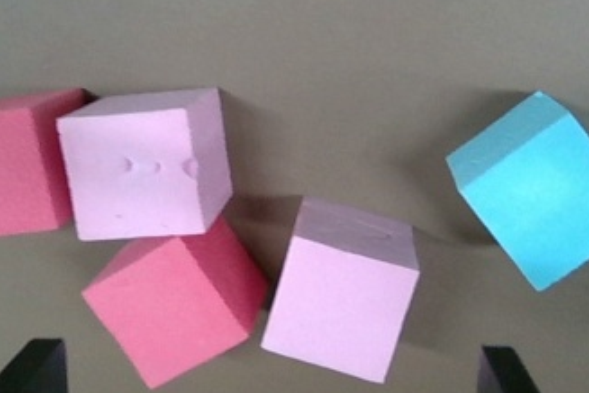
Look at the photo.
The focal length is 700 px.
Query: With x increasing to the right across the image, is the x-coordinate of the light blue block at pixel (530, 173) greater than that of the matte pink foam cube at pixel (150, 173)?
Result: yes
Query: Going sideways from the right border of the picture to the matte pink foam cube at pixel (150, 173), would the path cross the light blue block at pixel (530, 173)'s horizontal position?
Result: yes
